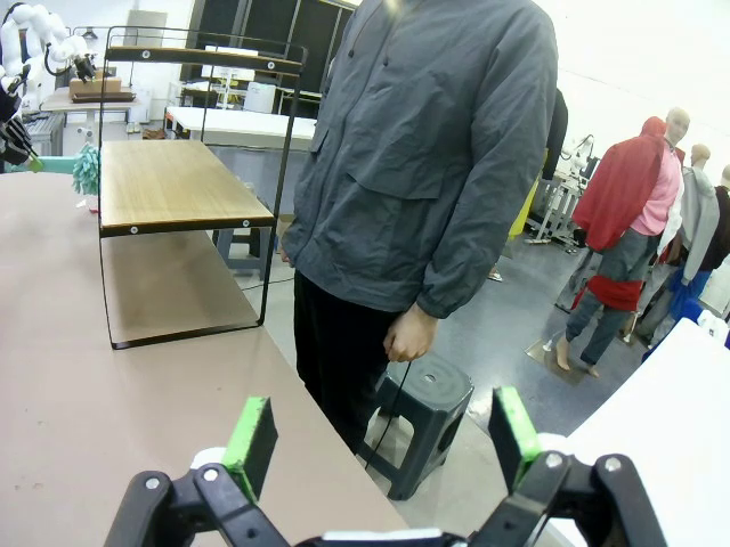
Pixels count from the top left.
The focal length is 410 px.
Of pixel (x=611, y=312) and pixel (x=365, y=274), which is a longer way from the camera?
Pixel (x=611, y=312)
Estimate the distance between the camera and pixel (x=613, y=279). Report lengths in m.
1.99 metres
Looking at this photo, is pixel (x=220, y=83) or pixel (x=567, y=389) farther from where the picture was taken?
Pixel (x=220, y=83)
How far is pixel (x=432, y=439) from me, looking through this camera (m)?
1.19 metres
Compute the norm of the vector from pixel (x=567, y=389) to pixel (x=613, y=279). Report lengths in m.
0.67 metres
